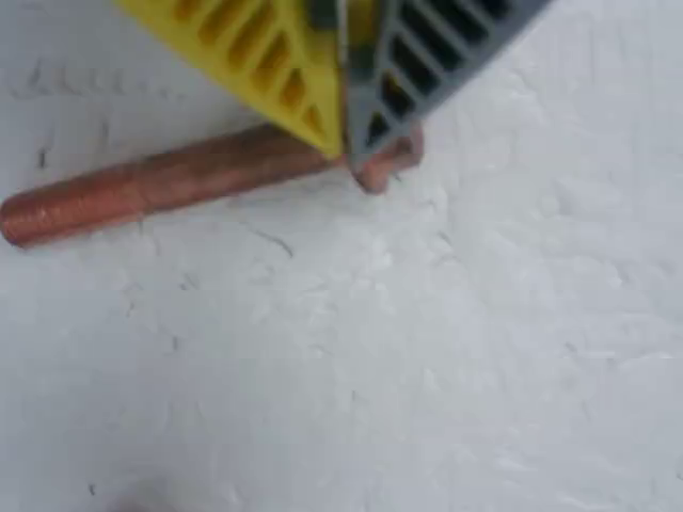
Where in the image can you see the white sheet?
[428,373]

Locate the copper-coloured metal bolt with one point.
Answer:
(160, 193)

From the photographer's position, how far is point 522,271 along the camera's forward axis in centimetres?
13.9

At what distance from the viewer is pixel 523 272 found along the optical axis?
139 mm
